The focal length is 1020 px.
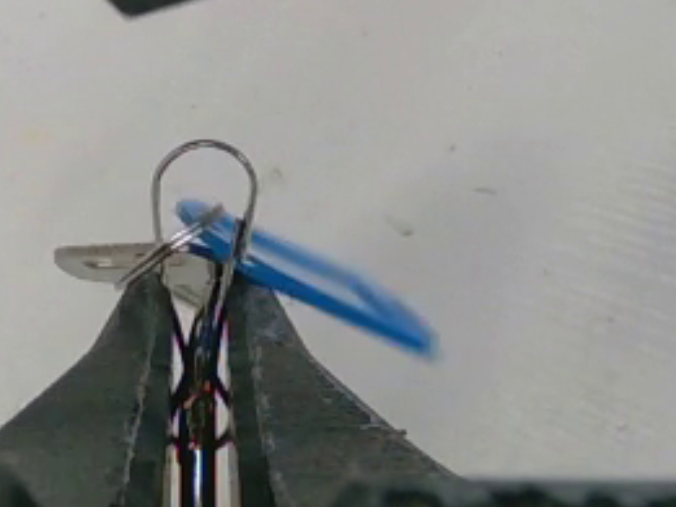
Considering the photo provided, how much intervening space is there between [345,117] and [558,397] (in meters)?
0.12

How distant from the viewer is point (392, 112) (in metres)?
0.36

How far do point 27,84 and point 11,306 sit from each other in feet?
0.32

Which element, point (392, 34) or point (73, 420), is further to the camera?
point (392, 34)

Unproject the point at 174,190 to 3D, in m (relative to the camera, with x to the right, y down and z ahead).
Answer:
(-0.057, -0.022, 0.348)

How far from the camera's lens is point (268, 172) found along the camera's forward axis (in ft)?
1.15

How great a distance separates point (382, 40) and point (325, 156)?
0.186 ft

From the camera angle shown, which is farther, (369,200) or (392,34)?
(392,34)

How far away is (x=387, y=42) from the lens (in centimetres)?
37.6

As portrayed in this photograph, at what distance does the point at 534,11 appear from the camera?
378 mm

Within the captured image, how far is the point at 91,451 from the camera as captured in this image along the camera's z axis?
82mm

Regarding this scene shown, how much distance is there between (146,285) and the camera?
0.13m

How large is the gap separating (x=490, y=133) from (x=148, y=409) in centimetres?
27.0

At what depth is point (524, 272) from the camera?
32.2cm

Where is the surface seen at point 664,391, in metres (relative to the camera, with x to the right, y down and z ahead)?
(0.090, 0.038, 0.299)

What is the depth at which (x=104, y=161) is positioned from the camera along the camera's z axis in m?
0.36

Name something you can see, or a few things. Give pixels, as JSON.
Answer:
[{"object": "silver key", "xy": [99, 262]}, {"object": "blue tag", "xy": [306, 280]}, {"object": "keyring", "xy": [205, 177]}]
